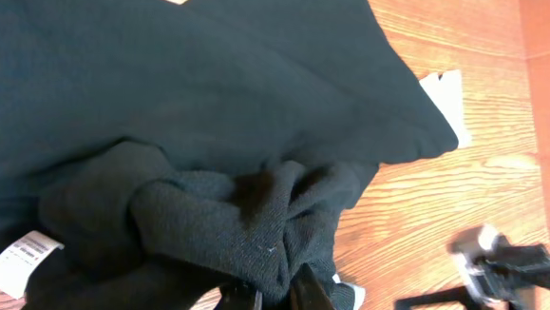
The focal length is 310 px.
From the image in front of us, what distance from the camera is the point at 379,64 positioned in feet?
1.34

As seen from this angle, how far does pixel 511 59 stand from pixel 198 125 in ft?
2.38

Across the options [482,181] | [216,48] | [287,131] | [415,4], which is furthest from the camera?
[482,181]

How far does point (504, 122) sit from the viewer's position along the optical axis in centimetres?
61.7

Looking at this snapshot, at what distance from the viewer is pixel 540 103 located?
2.254 feet

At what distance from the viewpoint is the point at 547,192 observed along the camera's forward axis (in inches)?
26.97

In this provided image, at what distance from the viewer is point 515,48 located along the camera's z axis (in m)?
0.68

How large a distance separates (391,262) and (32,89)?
0.42 m

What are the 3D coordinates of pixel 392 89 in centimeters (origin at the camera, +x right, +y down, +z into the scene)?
(15.9, -8.8, 41.6)

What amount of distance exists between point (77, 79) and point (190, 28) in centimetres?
10.0

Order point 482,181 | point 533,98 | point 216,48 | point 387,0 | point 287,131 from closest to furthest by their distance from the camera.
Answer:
point 216,48 < point 287,131 < point 387,0 < point 482,181 < point 533,98

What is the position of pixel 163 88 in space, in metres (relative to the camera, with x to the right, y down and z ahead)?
(-0.094, -0.056, 0.262)

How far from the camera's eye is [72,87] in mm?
227

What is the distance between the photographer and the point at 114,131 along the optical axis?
23.9 cm

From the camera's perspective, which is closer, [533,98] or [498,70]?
[498,70]

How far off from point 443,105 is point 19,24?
1.749 ft

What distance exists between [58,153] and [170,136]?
79 mm

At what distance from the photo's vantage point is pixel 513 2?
0.69m

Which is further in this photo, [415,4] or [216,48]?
[415,4]

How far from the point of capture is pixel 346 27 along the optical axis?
38.7 centimetres

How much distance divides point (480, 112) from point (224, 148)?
515 mm

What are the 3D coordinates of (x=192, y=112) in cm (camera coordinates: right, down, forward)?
(-7.3, -3.8, 27.5)

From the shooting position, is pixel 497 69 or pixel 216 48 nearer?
pixel 216 48
